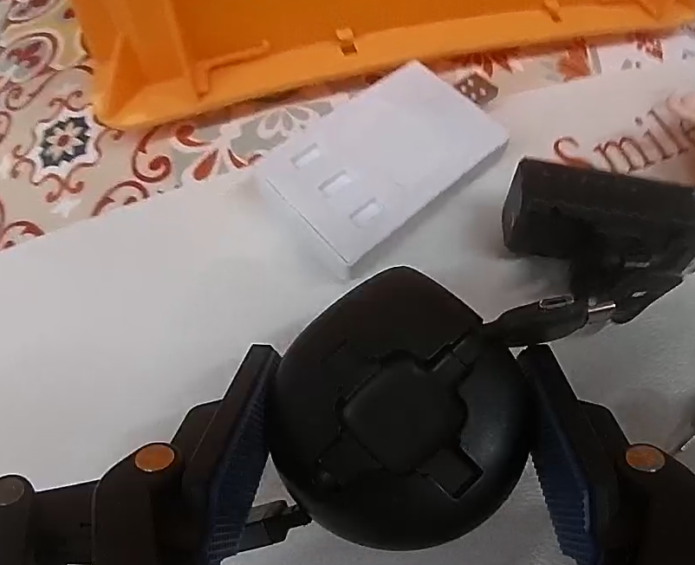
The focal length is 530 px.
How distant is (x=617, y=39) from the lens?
8.63 inches

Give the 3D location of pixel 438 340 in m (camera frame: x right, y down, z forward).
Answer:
(0.018, 0.012, 0.107)

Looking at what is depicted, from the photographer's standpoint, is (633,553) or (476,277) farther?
(476,277)

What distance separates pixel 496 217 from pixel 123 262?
0.13 metres

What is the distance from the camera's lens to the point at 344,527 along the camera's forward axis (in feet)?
0.32

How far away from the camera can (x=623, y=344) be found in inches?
6.12

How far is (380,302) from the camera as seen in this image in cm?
11.2

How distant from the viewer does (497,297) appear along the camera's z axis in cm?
16.4

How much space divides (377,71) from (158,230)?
0.331 ft

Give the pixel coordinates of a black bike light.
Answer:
(605,228)

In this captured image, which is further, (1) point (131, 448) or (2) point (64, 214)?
(2) point (64, 214)

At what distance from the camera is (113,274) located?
16.9 cm

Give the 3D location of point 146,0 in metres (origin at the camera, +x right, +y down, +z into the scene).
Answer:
(-0.067, -0.087, 0.144)

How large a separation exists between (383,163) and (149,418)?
0.11 metres

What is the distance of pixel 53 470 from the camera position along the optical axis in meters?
0.14

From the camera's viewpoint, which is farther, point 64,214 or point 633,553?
point 64,214

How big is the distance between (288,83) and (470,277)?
9.5 cm

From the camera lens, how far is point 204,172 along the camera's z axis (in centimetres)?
18.6

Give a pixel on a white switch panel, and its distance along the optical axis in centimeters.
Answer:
[384,180], 16.4 centimeters

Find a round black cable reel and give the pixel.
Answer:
(401, 410)
